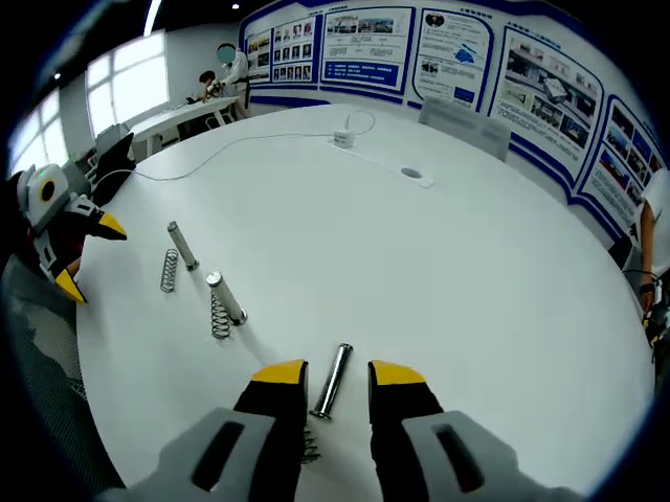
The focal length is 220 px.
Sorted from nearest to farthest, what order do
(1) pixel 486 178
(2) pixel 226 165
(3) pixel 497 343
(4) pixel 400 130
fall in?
(3) pixel 497 343
(2) pixel 226 165
(1) pixel 486 178
(4) pixel 400 130

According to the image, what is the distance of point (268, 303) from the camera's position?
18.3 centimetres

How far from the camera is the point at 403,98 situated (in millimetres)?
1701

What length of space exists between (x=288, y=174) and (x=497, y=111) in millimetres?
1945

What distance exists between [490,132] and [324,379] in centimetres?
107.2

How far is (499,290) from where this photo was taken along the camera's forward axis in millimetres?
209

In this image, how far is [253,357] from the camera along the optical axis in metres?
0.150

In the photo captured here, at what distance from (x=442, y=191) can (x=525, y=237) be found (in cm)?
18.0

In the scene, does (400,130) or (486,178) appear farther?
(400,130)

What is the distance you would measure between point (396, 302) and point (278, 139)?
1.577ft

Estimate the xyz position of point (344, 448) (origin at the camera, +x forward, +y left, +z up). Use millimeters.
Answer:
(109, -4, -129)

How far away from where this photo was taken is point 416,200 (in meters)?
0.317

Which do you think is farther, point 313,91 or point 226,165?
point 313,91

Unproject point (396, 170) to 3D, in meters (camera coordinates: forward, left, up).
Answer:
(0.383, -0.107, 0.164)

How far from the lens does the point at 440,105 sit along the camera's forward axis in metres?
0.731

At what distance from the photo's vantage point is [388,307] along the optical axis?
0.189 metres

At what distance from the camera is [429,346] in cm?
16.5

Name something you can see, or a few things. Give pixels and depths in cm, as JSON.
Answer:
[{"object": "pin", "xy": [332, 379], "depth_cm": 13.8}]
